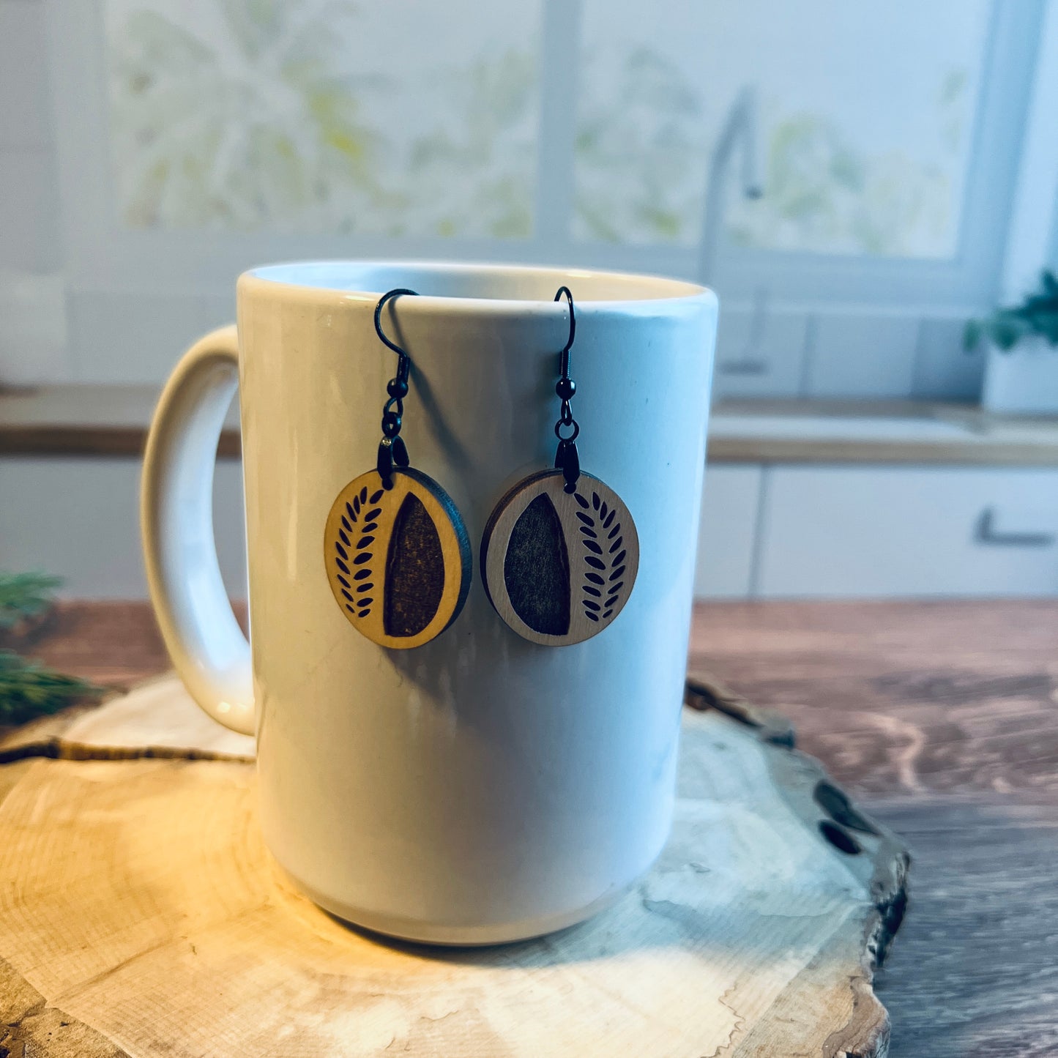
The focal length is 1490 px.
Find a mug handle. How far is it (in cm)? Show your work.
Pixel: (190, 531)
Edge pixels: (187, 351), (216, 718)
Span in the image = sqrt((216 - 187)**2 + (718 - 351)**2) = 368 px
Actual span ~ 7.5 cm
Depth = focal length * actual span / span in the image = 1490 * 7.5 / 368 = 30.4 cm
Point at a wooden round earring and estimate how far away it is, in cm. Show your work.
Pixel: (397, 537)
Edge pixels: (384, 295), (403, 648)
Span in the image = sqrt((403 - 384)**2 + (648 - 295)**2) = 354 px
Actual span ~ 5.7 cm
Depth = focal length * actual span / span in the image = 1490 * 5.7 / 354 = 24.0 cm
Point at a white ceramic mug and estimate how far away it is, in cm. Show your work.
Pixel: (479, 701)
Edge pixels: (411, 268), (468, 939)
Span in the image = sqrt((468 - 411)**2 + (939 - 268)**2) = 673 px
Actual span ~ 11.7 cm
Depth = focal length * actual span / span in the image = 1490 * 11.7 / 673 = 25.9 cm
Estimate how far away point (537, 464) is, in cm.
24.3
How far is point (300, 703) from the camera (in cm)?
26.4
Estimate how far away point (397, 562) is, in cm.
24.2
